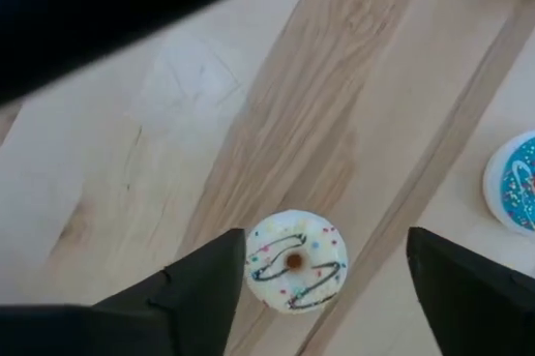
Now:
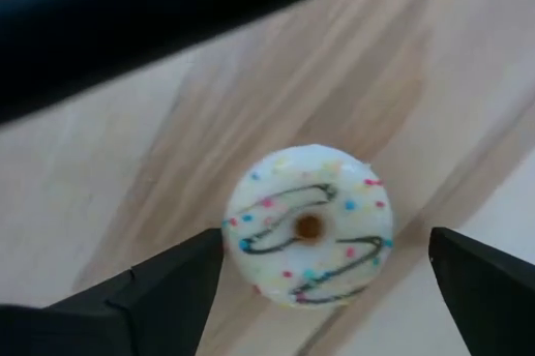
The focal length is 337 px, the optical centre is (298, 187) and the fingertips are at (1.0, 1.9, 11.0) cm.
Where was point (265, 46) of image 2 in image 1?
[255, 149]
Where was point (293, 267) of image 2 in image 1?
[286, 286]
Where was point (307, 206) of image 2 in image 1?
[290, 248]
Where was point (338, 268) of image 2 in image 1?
[314, 284]
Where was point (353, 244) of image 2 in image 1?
[321, 268]
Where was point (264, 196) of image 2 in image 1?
[263, 245]
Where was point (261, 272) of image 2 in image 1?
[266, 292]
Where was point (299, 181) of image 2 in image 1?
[283, 234]
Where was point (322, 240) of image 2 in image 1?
[303, 267]
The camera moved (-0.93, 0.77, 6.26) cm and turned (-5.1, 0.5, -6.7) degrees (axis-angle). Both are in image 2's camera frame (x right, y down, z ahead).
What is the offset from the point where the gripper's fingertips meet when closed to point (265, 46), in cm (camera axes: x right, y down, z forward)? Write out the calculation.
Match in image 1: (255, 149)
Lens distortion: small
Without the rotation = (255, 149) rotated by (5.1, -0.5, 6.7) degrees = (258, 113)
Disparity in y = 113 - 46 = 67 px
Pixels from centre = 113 - 187 = -74 px
Depth = (focal length * move down - pixels from centre * move ahead) / disparity = (337 * 0.77 - (-74) * 6.26) / 67 = (259.49 - (-463.24)) / 67 = 722.73 / 67 = 10.8 cm
Right of the camera = (x - centre x) * depth / focal length = (265 - 298) * 10.8 / 337 = -1.1 cm
Down from the camera = (y - centre y) * depth / focal length = (46 - 187) * 10.8 / 337 = -4.5 cm
From the fingertips = (right, down, depth) - fingertips = (-1.1, -4.5, 10.8) - (1.0, 1.9, 11.0) = (-2.1, -6.4, -0.2) cm
Would the fingertips close on that exact spot? no
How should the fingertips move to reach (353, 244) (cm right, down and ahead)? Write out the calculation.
Match in image 1: (321, 268)
Lens distortion: small
Without the rotation = (321, 268) rotated by (5.1, -0.5, 6.7) degrees = (310, 239)
Disparity in x = 310 - 353 = -43 px
Pixels from centre = 310 - 298 = 12 px
Depth = (focal length * move right - pixels from centre * move ahead) / disparity = (337 * (-0.93) - 12 * 6.26) / (-43) = (-313.41 - 75.12) / (-43) = -388.53 / (-43) = 9.0 cm
Right of the camera = (x - centre x) * depth / focal length = (353 - 298) * 9.0 / 337 = 1.5 cm
Down from the camera = (y - centre y) * depth / focal length = (244 - 187) * 9.0 / 337 = 1.5 cm
From the fingertips = (right, down, depth) - fingertips = (1.5, 1.5, 9.0) - (1.0, 1.9, 11.0) = (0.5, -0.4, -2.0) cm
Would the fingertips close on that exact spot? yes
